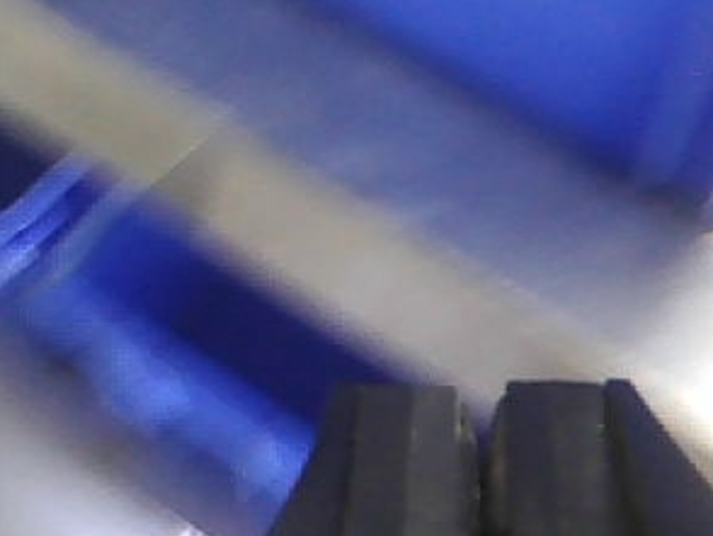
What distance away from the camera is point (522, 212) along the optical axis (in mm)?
257

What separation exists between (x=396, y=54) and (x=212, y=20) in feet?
0.14

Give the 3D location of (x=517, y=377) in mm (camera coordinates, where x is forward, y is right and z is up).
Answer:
(267, 36, -24)

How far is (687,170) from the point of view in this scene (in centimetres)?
25.5

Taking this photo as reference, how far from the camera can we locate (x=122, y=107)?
0.966 feet

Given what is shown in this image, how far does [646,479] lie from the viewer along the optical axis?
9.5cm

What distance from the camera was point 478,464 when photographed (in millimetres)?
101

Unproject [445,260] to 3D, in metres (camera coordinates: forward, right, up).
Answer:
(0.254, 0.019, 0.001)

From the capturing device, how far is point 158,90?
0.910 ft

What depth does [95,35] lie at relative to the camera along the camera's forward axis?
0.927 ft

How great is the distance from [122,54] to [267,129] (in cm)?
4.0

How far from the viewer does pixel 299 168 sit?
0.871 ft

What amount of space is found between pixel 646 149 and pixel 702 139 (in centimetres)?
1.4

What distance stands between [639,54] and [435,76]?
0.06 metres

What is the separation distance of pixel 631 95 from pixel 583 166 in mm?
24

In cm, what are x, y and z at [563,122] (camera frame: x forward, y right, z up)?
(26.9, 4.7, 3.3)

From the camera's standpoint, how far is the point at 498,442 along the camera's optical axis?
104mm
